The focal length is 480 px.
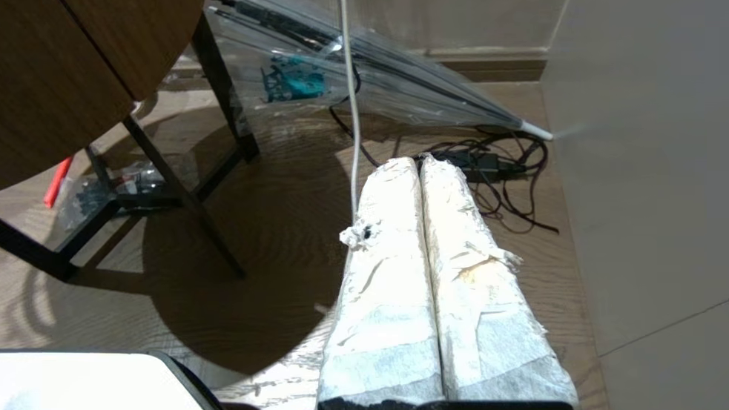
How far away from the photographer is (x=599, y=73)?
2.072ft

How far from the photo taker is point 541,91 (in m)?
0.866

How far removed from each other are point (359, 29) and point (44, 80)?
54.1cm

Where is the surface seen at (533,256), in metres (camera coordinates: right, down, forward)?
(0.254, 0.078, 0.712)

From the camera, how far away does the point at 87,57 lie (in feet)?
0.999

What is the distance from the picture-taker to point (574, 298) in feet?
2.221

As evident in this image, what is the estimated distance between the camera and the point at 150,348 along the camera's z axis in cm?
69.9

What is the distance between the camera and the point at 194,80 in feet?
2.988

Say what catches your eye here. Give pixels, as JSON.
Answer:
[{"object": "clear umbrella", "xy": [374, 74]}]

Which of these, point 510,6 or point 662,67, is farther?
point 510,6

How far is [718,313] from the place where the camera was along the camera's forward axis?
411mm

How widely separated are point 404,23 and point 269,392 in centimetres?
60.4

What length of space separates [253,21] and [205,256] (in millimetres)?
370

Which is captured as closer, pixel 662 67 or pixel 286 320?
pixel 662 67

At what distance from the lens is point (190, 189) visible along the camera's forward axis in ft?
2.685

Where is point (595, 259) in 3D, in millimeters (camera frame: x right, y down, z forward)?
(322, 76, 656)

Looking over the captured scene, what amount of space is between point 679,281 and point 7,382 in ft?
2.108
